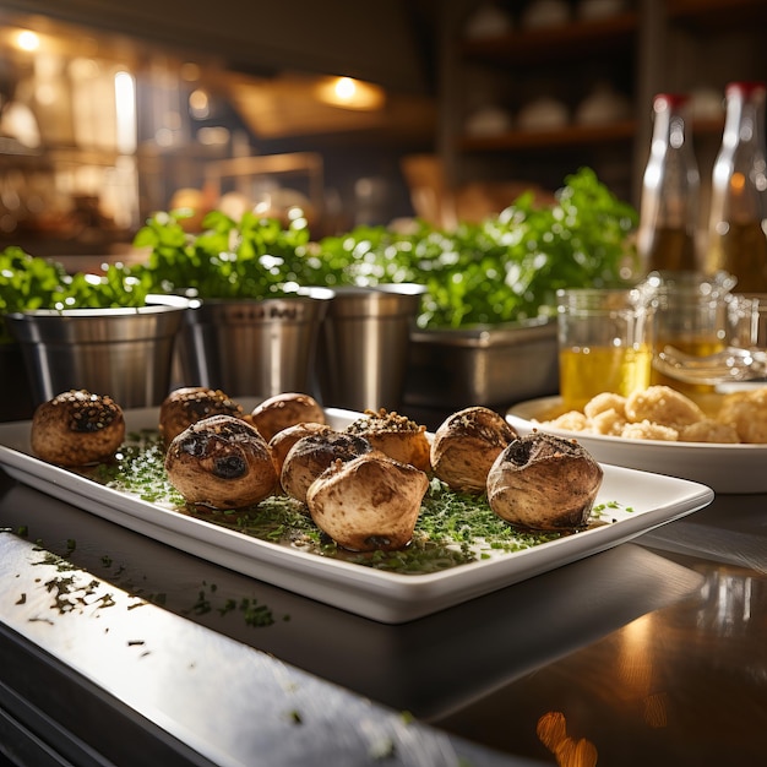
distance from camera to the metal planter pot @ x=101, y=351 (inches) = 38
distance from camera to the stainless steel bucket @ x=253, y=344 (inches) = 40
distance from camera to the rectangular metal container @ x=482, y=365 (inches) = 42
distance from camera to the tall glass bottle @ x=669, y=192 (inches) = 50
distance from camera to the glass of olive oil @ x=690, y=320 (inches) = 42
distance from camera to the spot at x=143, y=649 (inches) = 26
